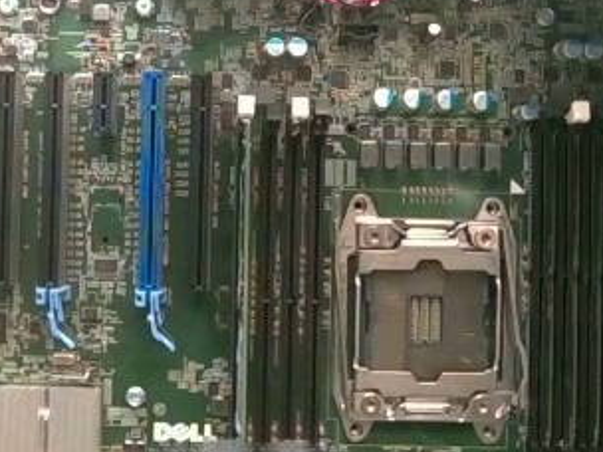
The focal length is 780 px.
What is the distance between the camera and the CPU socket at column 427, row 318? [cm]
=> 33.8 cm
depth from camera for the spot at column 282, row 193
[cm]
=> 33.1 cm
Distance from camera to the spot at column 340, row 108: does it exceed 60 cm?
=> no
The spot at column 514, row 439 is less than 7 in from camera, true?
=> no
